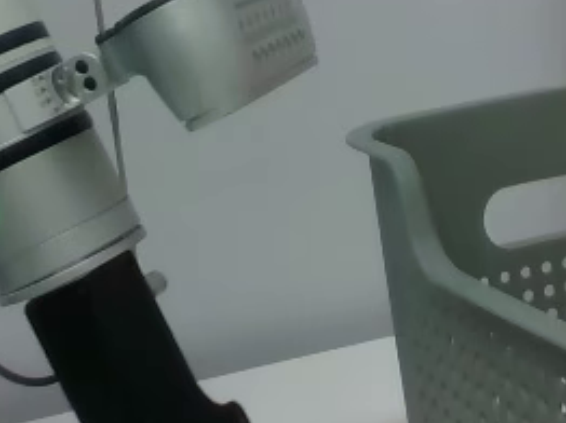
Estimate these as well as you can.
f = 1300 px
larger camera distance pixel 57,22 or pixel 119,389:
Pixel 57,22
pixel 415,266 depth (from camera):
45.3 cm
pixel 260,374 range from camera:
81.8 cm
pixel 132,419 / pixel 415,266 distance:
10.9 cm
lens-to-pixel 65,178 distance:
43.6 cm
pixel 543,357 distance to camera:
39.3 cm
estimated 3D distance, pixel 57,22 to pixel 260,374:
25.0 cm
